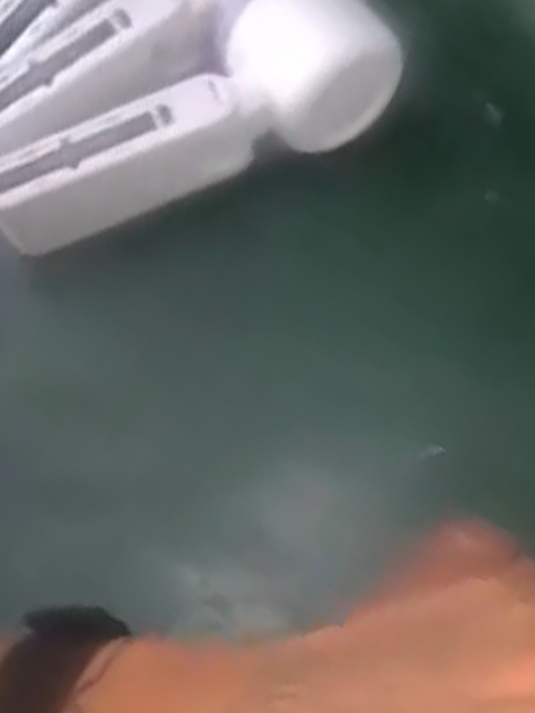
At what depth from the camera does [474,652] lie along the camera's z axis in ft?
0.746

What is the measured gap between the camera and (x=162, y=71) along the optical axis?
44.2cm

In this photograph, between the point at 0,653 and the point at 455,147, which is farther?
the point at 455,147

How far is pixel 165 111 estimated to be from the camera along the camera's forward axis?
1.357 feet

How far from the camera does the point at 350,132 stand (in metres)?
0.437

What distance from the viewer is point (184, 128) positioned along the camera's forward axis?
0.415m

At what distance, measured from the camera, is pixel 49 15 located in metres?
0.442

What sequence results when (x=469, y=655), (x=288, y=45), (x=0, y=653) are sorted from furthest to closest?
(x=288, y=45), (x=0, y=653), (x=469, y=655)

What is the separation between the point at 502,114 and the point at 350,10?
77 mm

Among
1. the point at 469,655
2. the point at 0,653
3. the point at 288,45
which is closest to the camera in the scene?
the point at 469,655

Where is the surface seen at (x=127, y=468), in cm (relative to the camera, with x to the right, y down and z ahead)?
(-5.6, 4.6, 43.5)

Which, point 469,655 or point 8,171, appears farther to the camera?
point 8,171

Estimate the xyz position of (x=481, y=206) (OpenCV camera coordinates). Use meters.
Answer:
(0.088, -0.061, 0.437)

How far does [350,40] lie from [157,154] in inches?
3.33

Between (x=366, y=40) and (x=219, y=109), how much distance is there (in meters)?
0.062

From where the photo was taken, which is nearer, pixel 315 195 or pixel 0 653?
pixel 0 653

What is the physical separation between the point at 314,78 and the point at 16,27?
4.69 inches

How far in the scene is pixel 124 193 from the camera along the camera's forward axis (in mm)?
428

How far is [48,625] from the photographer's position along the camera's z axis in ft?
0.896

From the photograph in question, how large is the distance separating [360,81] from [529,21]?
0.085m

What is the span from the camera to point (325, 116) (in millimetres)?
427

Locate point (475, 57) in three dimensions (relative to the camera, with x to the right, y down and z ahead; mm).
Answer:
(86, -123, 446)

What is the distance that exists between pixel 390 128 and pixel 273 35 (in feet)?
0.202
